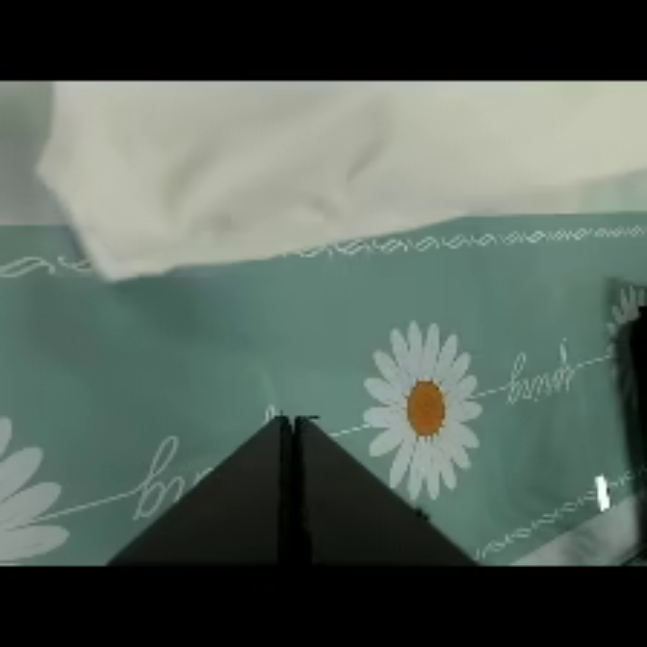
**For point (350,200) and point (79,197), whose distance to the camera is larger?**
Point (350,200).

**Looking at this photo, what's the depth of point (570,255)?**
Approx. 59.5 centimeters.

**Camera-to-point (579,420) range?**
Approx. 58.7 centimeters.

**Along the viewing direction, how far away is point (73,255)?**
Approx. 32.6 centimeters.

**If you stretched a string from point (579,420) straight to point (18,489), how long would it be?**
Approx. 45.7 centimeters.

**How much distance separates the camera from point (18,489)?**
Approx. 30.3 centimeters.

